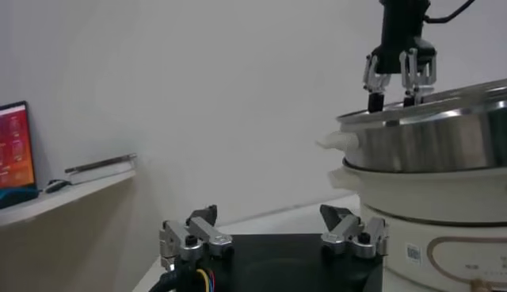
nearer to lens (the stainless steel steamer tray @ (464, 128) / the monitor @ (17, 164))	The stainless steel steamer tray.
